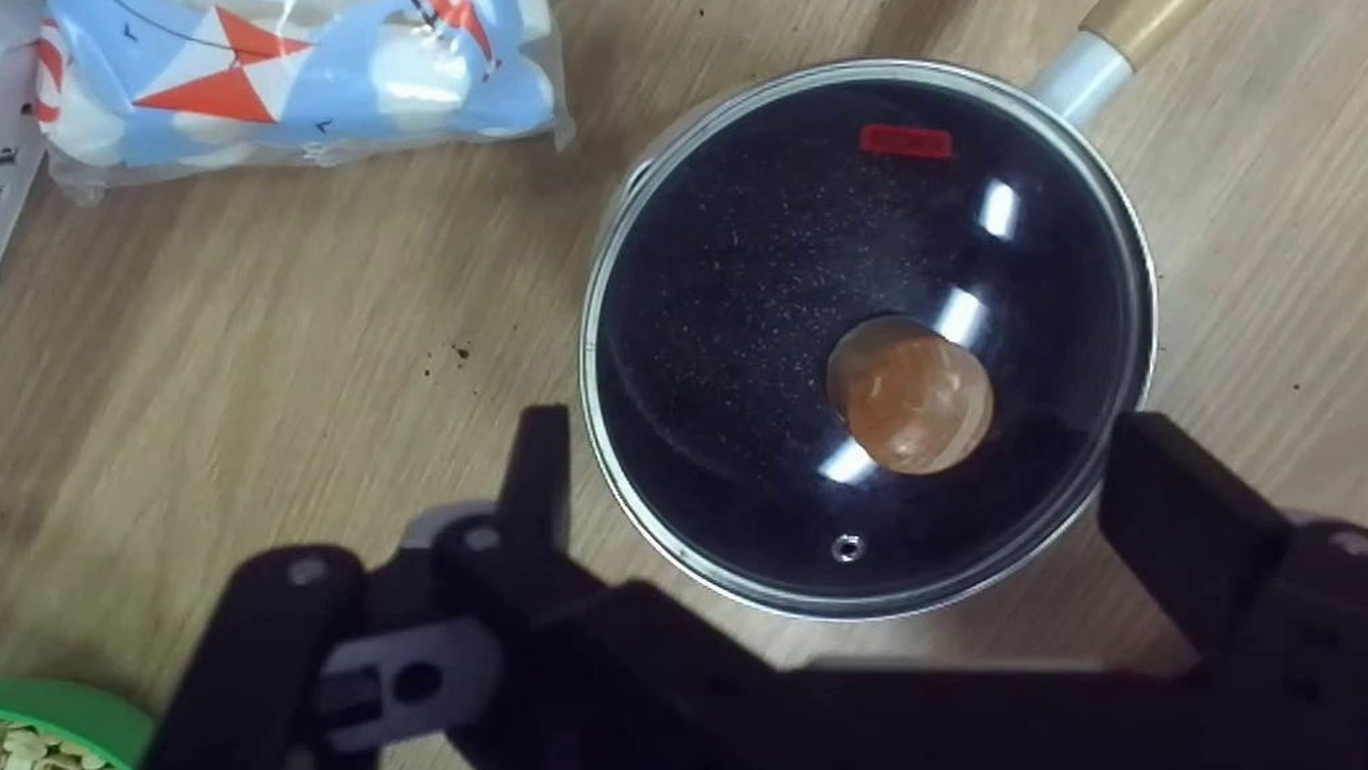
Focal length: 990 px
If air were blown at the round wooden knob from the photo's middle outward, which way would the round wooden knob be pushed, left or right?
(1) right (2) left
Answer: 1
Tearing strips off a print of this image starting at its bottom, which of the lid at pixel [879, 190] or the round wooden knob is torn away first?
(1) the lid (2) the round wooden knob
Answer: 2
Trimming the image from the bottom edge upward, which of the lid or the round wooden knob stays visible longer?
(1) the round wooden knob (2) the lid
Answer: 2
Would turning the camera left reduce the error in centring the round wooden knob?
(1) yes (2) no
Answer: 2
